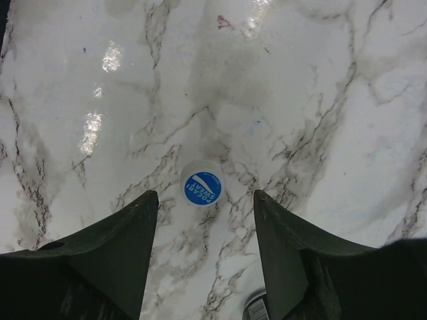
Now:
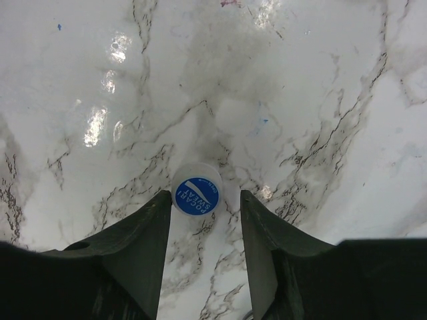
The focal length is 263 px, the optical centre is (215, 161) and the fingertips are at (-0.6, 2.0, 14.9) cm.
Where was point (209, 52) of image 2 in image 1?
[209, 66]
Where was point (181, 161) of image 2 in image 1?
[188, 159]
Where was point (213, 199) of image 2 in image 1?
[216, 190]
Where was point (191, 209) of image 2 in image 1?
[198, 200]
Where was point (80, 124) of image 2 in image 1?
[100, 130]
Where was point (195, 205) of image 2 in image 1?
[201, 196]
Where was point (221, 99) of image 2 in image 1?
[221, 104]
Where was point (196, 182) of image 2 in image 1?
[202, 176]
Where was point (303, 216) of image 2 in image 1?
[294, 203]
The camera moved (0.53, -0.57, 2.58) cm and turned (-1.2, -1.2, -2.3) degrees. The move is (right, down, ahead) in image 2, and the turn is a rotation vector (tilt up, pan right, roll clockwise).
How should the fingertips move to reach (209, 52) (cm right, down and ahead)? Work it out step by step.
Match in image 1: (209, 66)
Lens distortion: small
Corrected for the turn = (209, 66) rotated by (1.2, 1.2, 2.3) degrees = (218, 60)
Shift in x = 218 - 209 = 9 px, too small to triangulate
Depth ~ 13.4 cm
Right of the camera = (x - centre x) * depth / focal length = (209 - 215) * 13.4 / 263 = -0.3 cm
Down from the camera = (y - centre y) * depth / focal length = (52 - 161) * 13.4 / 263 = -5.6 cm
From the fingertips = (right, down, depth) - fingertips = (-0.3, -5.6, 13.4) - (-0.6, 2.0, 14.9) = (0.3, -7.6, -1.5) cm
If I closed now, would that point be between the fingertips? no
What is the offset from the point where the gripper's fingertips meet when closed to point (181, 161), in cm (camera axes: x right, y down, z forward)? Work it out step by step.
Match in image 1: (188, 159)
Lens distortion: small
Corrected for the turn = (188, 159) rotated by (1.2, 1.2, 2.3) degrees = (194, 153)
Shift in x = 194 - 181 = 13 px
Pixels from centre = 194 - 215 = -21 px
Depth = (focal length * move right - pixels from centre * move ahead) / shift = (263 * 0.53 - (-21) * 2.58) / 13 = (139.39 - (-54.18)) / 13 = 193.57 / 13 = 14.9 cm
Right of the camera = (x - centre x) * depth / focal length = (181 - 215) * 14.9 / 263 = -1.9 cm
Down from the camera = (y - centre y) * depth / focal length = (161 - 161) * 14.9 / 263 = 0.0 cm
From the fingertips = (right, down, depth) - fingertips = (-1.9, 0.0, 14.9) - (-0.6, 2.0, 14.9) = (-1.3, -2.0, 0.0) cm
If I closed now, would that point be between the fingertips? maybe
